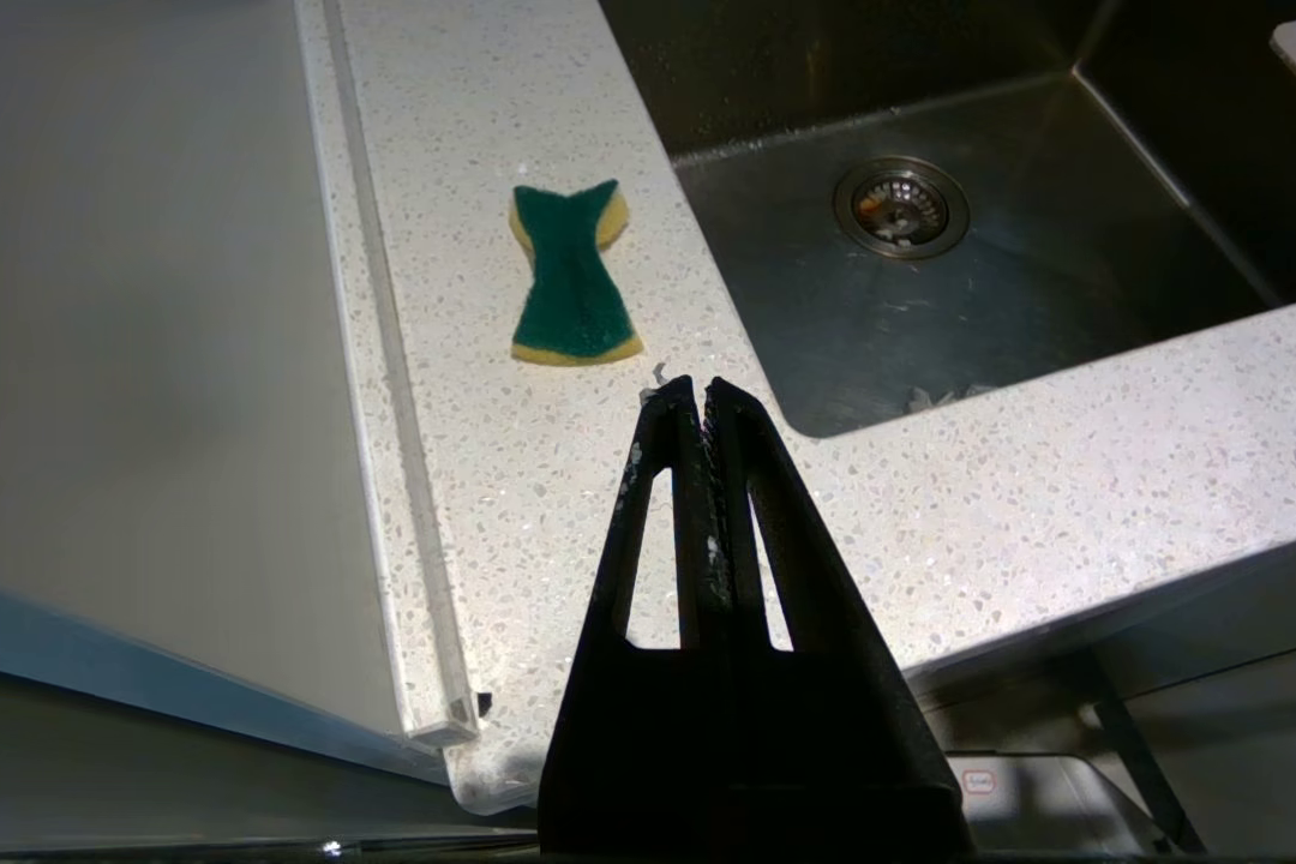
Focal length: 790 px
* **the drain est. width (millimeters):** 113
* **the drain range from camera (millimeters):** 669
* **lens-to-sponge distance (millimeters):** 321
